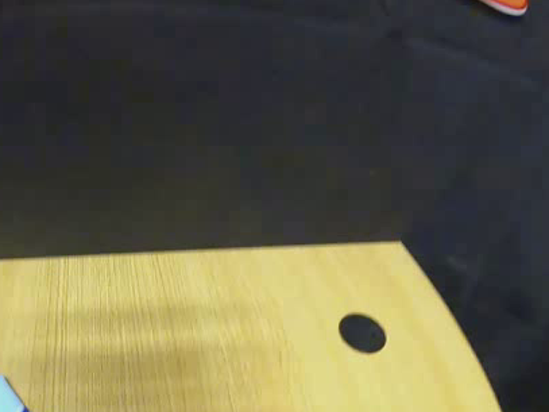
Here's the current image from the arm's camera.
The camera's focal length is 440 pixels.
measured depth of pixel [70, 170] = 0.355 metres
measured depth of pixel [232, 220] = 0.469 metres
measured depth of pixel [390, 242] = 0.586 metres
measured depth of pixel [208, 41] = 0.300 metres
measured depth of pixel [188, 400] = 0.304 metres
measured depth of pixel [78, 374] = 0.298 metres
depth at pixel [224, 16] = 0.293 metres
